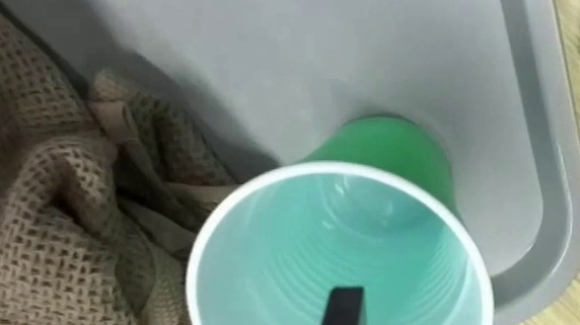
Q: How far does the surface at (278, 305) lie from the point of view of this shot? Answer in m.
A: 0.269
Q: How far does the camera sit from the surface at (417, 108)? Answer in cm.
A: 31.7
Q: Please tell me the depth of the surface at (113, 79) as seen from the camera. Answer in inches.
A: 12.9
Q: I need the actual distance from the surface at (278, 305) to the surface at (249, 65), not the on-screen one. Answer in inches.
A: 4.4
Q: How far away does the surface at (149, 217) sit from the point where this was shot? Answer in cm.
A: 32.2
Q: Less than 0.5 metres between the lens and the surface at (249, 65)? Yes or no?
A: yes
